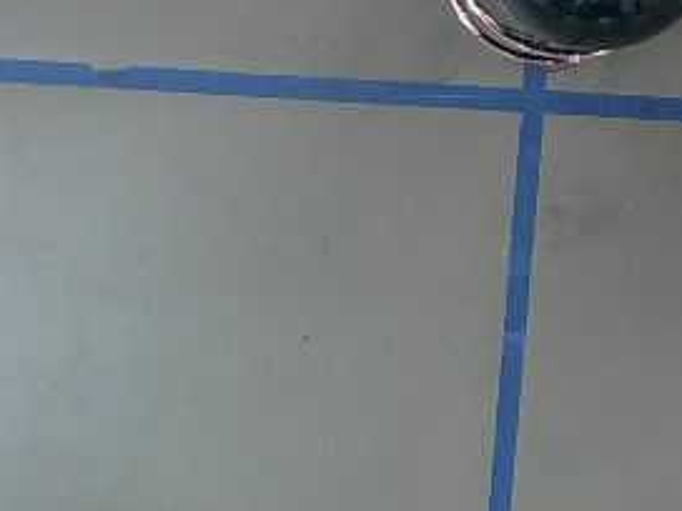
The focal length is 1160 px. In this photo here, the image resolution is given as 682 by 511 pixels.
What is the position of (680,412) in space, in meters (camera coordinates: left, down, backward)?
(-0.152, 0.070, -0.508)

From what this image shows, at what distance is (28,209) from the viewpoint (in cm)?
51.6

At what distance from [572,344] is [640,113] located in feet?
0.343

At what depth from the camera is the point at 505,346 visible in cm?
51.0

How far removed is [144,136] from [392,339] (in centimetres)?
13.9

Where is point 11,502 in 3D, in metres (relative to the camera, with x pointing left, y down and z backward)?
(0.149, 0.112, -0.534)

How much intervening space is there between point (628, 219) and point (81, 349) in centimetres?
24.8

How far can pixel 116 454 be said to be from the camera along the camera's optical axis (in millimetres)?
528

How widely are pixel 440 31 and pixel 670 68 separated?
100 millimetres

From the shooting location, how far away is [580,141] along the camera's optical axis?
1.627 ft

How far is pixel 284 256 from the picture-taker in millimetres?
511

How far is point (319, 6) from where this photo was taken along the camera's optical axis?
49.6 centimetres

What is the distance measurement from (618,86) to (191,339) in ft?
0.710

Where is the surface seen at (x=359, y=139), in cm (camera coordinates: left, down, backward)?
(-0.8, -5.0, -50.2)

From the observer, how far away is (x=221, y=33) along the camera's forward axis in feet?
1.642

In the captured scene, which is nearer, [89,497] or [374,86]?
[374,86]

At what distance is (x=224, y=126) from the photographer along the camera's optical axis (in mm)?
505

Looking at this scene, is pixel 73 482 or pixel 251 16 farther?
pixel 73 482

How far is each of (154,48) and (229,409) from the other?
16.1cm

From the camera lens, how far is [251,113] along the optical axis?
19.84 inches
